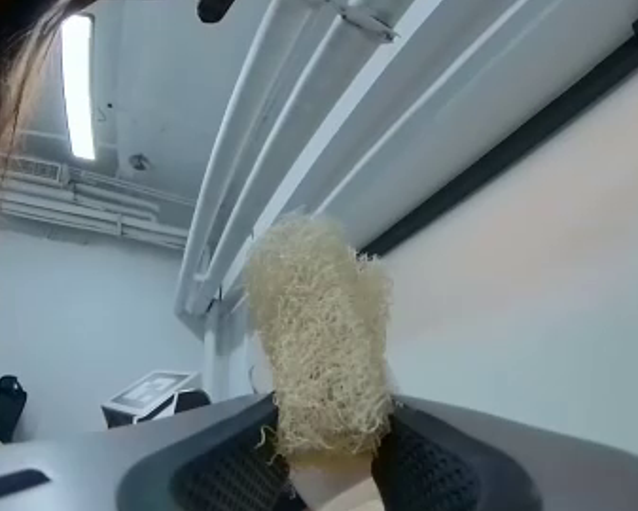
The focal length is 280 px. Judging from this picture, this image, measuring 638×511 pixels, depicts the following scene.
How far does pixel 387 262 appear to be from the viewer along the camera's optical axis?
1380 mm

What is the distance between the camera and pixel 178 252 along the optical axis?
2.644 m

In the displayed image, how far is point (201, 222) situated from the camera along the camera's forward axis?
1.462 meters

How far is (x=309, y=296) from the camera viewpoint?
106 mm

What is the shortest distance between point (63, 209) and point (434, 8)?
2.885m

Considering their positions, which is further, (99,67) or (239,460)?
(99,67)

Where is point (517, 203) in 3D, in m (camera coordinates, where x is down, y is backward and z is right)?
(-0.174, -0.835, 0.668)

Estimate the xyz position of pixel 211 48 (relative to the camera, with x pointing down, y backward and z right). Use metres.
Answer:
(-1.185, -1.370, -0.625)

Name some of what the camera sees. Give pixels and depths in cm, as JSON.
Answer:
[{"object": "scrubber", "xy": [319, 332], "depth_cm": 10.1}]

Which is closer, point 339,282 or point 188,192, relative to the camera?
point 339,282

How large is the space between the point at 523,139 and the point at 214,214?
54.99 inches

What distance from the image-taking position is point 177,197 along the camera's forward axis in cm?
247.3

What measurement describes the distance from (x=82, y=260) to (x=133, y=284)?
1.721 feet

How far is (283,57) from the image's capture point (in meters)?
0.785

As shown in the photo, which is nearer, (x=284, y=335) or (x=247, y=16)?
(x=284, y=335)

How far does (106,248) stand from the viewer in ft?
7.547

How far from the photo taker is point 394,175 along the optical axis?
1.064 m

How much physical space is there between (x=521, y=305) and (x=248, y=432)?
95.6 centimetres
